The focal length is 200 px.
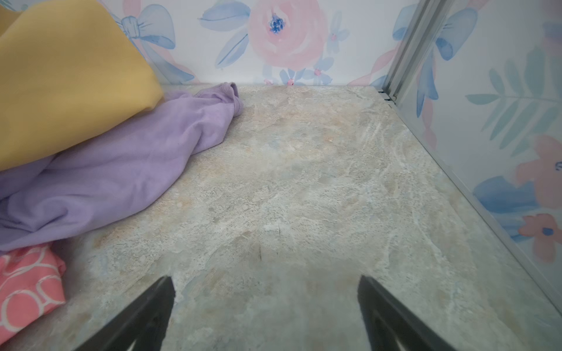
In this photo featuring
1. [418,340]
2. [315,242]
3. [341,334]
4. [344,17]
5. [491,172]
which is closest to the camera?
[418,340]

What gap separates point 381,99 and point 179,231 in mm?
380

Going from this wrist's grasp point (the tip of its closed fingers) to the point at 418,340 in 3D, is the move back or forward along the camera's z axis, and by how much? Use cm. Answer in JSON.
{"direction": "back", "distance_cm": 3.5}

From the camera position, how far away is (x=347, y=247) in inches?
7.22

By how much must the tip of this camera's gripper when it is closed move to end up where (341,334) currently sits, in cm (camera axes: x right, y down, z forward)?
(5.6, 5.8, 4.9)

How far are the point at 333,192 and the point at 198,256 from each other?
0.501 feet

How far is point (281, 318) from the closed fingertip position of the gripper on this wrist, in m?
0.07

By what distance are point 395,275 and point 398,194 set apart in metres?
0.09

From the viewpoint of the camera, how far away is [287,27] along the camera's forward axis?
0.35m

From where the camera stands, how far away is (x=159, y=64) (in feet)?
1.26

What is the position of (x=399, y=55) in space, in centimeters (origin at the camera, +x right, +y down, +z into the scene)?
(25.9, -21.9, 38.1)

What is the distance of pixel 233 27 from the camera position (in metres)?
0.35

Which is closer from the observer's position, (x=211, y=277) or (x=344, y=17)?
(x=211, y=277)

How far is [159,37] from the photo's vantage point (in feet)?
1.16

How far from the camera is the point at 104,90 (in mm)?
186

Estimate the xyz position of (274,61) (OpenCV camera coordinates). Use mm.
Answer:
(17, -212, 390)

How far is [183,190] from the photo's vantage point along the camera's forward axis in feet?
0.72

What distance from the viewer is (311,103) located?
1.119 ft

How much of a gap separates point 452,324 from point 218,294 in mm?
180

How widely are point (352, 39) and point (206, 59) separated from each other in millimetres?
281

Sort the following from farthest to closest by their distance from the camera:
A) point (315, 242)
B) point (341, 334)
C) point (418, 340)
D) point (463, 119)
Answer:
point (463, 119) → point (315, 242) → point (341, 334) → point (418, 340)

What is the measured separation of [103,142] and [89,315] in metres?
0.14

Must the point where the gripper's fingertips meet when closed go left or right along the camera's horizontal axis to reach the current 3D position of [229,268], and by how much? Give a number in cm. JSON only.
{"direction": "left", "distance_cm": 3.0}

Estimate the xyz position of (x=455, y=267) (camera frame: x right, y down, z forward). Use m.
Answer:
(0.168, 0.076, 0.175)

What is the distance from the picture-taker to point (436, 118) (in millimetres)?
341
